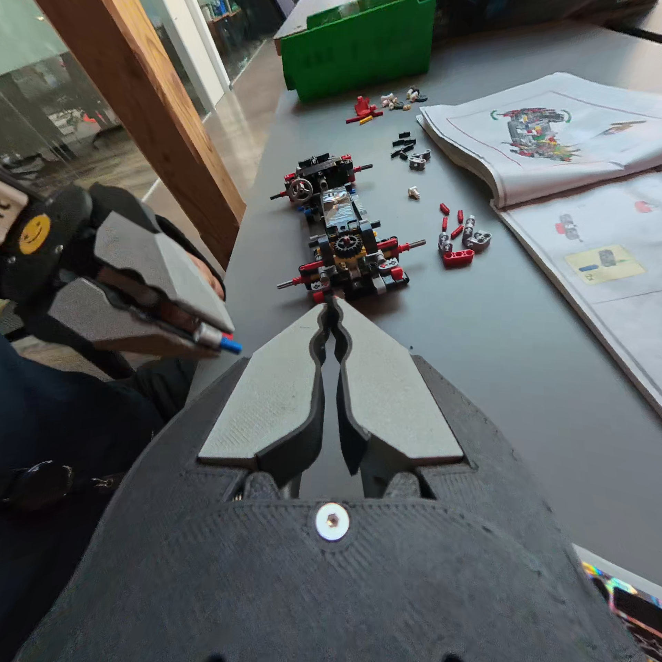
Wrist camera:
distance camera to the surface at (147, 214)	142 millimetres.
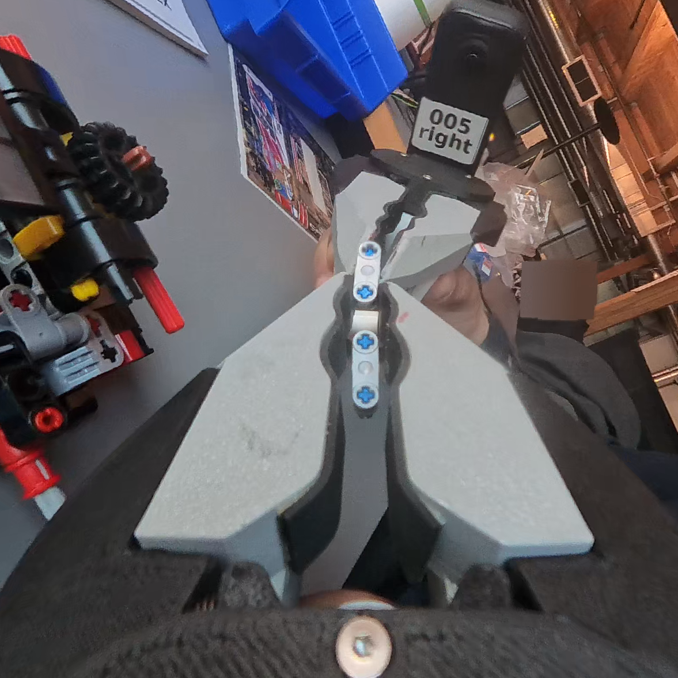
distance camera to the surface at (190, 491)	73 millimetres.
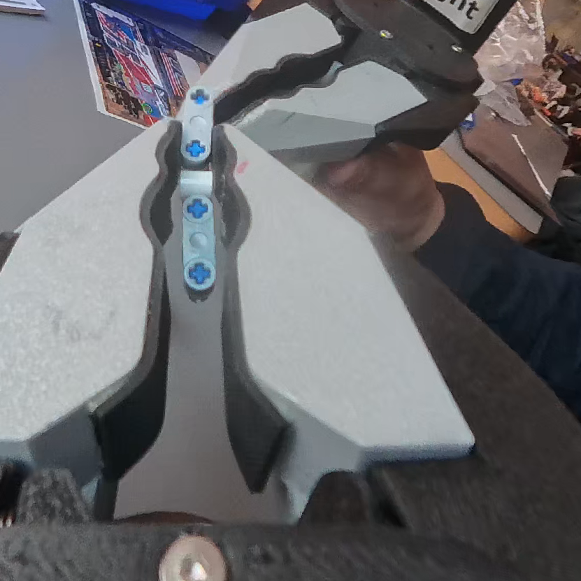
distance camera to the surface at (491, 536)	66 millimetres.
